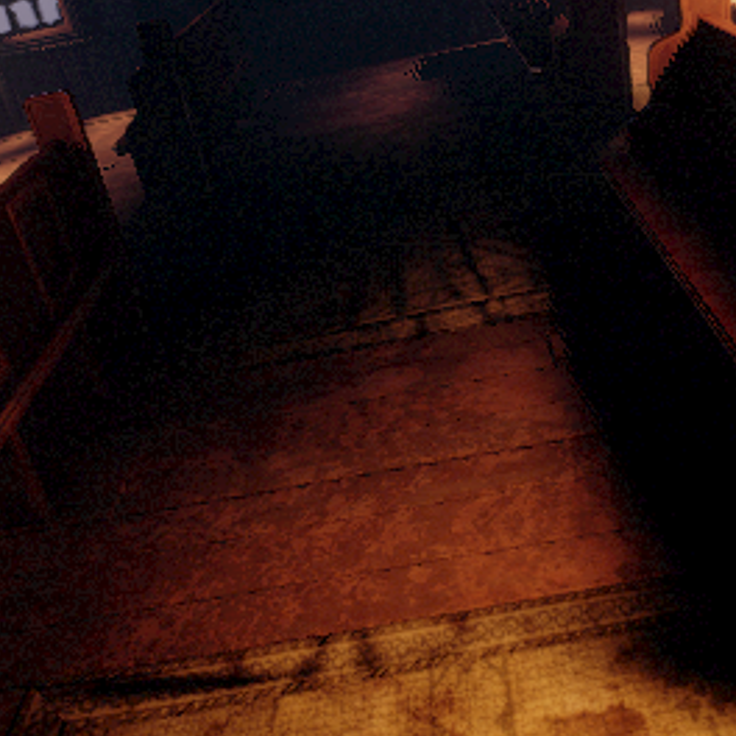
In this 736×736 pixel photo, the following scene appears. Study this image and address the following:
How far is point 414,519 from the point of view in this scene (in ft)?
10.2

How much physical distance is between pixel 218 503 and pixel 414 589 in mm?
930

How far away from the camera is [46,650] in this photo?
2.99 m

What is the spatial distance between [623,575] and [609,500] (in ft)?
1.10

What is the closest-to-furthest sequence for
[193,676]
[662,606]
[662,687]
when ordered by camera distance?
[662,687] → [662,606] → [193,676]

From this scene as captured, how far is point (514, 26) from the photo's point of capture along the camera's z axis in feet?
24.2

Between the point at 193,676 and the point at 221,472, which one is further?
the point at 221,472

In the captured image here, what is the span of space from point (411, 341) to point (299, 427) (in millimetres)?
732

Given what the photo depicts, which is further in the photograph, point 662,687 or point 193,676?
point 193,676

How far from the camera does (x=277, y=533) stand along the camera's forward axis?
3211 millimetres

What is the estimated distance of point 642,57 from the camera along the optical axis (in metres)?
7.65

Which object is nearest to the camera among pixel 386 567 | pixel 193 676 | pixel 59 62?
pixel 193 676

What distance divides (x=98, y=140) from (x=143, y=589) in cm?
693

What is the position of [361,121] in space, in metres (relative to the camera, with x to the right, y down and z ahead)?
(-0.05, -2.20, 7.67)

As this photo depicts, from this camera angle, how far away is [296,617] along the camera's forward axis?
2.86 metres

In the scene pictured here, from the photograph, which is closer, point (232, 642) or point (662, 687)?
point (662, 687)

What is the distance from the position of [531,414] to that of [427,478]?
1.66 ft

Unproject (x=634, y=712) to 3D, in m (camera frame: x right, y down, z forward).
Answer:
(0.66, 0.83, 2.28)

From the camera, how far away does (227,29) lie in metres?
8.10

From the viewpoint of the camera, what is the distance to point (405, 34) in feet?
31.3

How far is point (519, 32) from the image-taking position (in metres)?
7.14

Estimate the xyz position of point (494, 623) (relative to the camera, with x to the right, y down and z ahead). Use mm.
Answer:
(370, 710, 2631)

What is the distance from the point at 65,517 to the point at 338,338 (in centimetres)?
142
